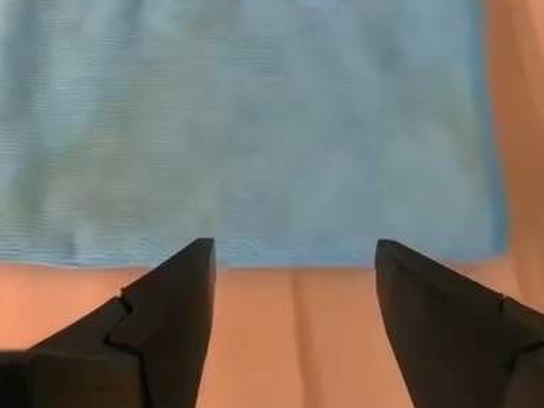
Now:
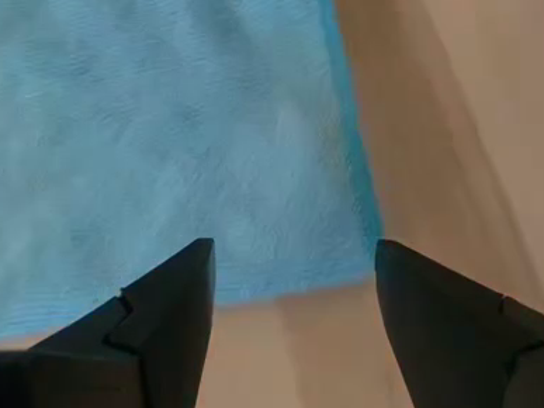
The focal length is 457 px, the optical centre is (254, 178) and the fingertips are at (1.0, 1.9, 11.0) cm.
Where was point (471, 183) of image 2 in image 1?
out of view
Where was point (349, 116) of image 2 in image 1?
[485, 139]
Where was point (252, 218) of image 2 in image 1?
[405, 205]
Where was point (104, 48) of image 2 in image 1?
[287, 55]
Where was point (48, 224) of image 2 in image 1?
[231, 183]
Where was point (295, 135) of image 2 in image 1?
[442, 148]
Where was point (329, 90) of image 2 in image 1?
[472, 117]
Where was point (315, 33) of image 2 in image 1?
[464, 70]
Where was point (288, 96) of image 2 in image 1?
[439, 116]
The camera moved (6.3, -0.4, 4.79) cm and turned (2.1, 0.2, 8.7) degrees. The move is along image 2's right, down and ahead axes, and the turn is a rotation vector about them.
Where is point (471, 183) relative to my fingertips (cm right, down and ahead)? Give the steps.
Match in image 1: out of view, so can't triangulate
Estimated depth ≈ 14.2 cm
Right of the camera = (x - centre x) × depth / focal length = (471 - 254) × 14.2 / 457 = 6.7 cm
Down from the camera = (y - centre y) × depth / focal length = (183 - 178) × 14.2 / 457 = 0.2 cm
From the fingertips = (right, down, depth) - fingertips = (6.7, 0.2, 14.2) - (1.0, 1.9, 11.0) = (5.7, -1.7, 3.2) cm
Between the fingers? no
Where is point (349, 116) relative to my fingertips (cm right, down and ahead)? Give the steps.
Match in image 1: (485, 139)
Lens distortion: small
Corrected for the turn = (485, 139) rotated by (-2.1, -0.2, -8.7) degrees = (475, 122)
Disparity in x = 475 - 349 = 126 px
Pixels from centre = 475 - 254 = 221 px
Depth = (focal length × move right - pixels from centre × move ahead) / disparity = (457 × 6.3 - 221 × 4.79) / 126 = (2879.1 - 1058.59) / 126 = 1820.51 / 126 = 14.4 cm
Right of the camera = (x - centre x) × depth / focal length = (349 - 254) × 14.4 / 457 = 3.0 cm
Down from the camera = (y - centre y) × depth / focal length = (116 - 178) × 14.4 / 457 = -2.0 cm
From the fingertips = (right, down, depth) - fingertips = (3.0, -2.0, 14.4) - (1.0, 1.9, 11.0) = (2.0, -3.9, 3.4) cm
Between the fingers? no
